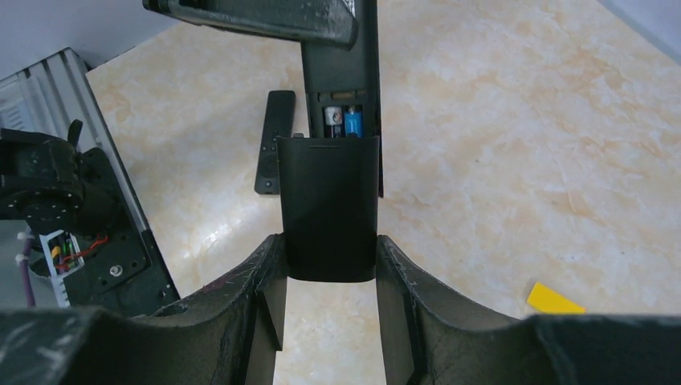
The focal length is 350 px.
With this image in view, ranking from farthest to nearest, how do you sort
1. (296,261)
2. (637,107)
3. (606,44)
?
(606,44) → (637,107) → (296,261)

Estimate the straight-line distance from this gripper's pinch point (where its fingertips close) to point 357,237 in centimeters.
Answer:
1.8

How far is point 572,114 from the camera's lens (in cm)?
44.6

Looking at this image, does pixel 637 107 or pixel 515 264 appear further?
pixel 637 107

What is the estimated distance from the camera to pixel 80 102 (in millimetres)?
522

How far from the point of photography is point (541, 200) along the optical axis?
0.41 meters

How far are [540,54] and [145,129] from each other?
56.8cm

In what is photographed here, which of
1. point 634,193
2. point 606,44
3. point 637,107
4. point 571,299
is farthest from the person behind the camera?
point 606,44

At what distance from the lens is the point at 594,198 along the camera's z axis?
0.41m

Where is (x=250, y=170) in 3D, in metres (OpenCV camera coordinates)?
(-0.119, -0.032, 0.459)

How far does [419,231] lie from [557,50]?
33.0 centimetres

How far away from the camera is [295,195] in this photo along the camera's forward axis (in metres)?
0.13

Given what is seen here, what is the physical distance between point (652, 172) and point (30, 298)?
757 millimetres

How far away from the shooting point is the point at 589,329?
0.03 metres

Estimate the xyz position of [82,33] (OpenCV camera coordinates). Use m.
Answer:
(-0.414, -0.259, 0.550)

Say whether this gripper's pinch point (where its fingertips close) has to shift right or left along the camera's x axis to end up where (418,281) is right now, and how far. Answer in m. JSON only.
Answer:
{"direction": "right", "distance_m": 0.025}

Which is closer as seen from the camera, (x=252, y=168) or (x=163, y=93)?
(x=252, y=168)

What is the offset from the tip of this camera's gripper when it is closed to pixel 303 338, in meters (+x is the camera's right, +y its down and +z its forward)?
(-0.037, 0.140, 0.236)

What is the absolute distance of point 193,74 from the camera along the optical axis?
20.49 inches

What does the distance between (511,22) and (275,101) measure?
0.36 m

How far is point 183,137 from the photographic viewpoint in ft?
1.59

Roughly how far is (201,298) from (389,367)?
57 millimetres

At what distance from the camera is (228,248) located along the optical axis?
0.43 m

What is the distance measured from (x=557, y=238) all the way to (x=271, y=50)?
462 mm

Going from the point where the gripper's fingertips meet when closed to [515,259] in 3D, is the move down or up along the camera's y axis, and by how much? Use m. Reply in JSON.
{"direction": "down", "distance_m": 0.053}

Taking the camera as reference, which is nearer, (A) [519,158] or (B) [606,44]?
(A) [519,158]

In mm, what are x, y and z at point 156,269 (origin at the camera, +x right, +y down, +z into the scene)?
(-226, 92, 424)
